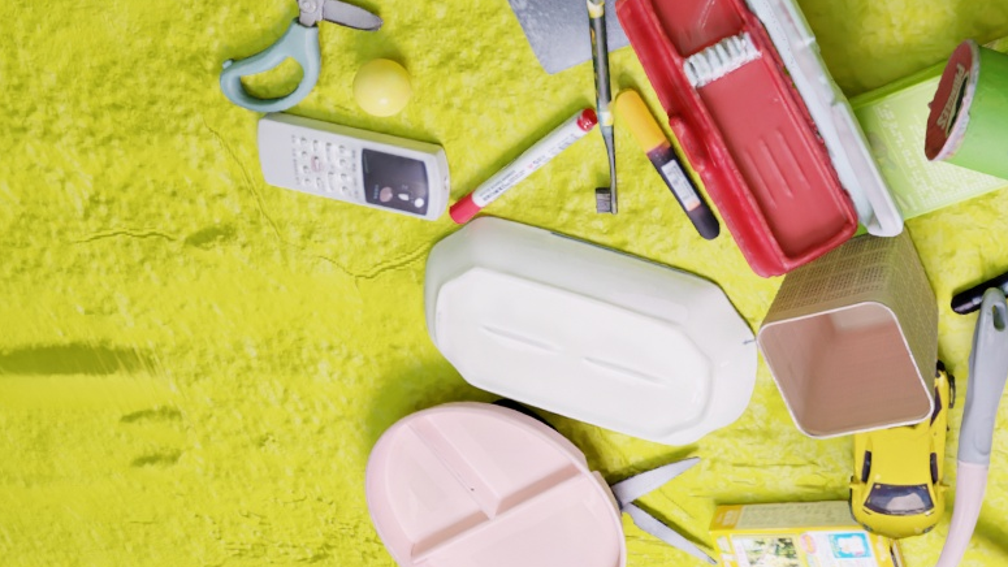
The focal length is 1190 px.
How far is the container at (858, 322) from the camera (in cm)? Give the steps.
Opposite edges: (848, 240), (848, 435)
Real size ≈ 12.5 cm
Size in pixels = 435 − 240 = 195 px
Depth = focal length × real size ÷ size in pixels = 1190 × 12.5 ÷ 195 = 76.3 cm
